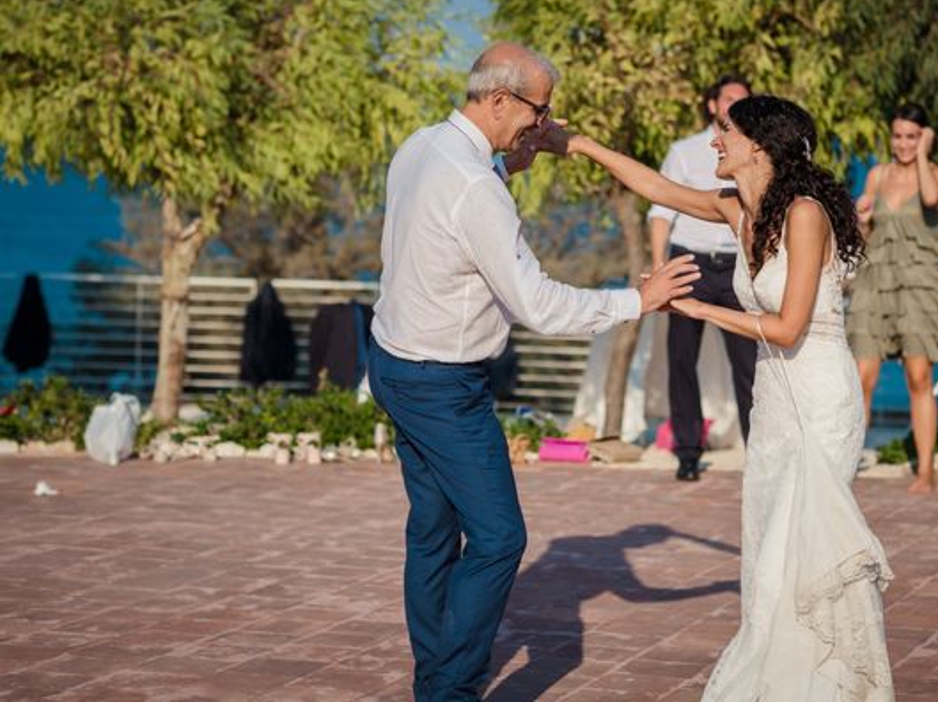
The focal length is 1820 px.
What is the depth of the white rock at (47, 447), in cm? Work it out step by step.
Opposite edges: (19, 449), (76, 449)
True span ≈ 37.1 cm
Apparent span = 76 − 19 = 57 px
Distance from the camera = focal length × true span / apparent span = 1820 × 37.1 / 57 = 1184.6 cm
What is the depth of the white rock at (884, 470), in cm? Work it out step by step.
Opposite edges: (858, 471), (911, 471)
True span ≈ 33.4 cm
Apparent span = 911 − 858 = 53 px
Distance from the camera = focal length × true span / apparent span = 1820 × 33.4 / 53 = 1146.9 cm
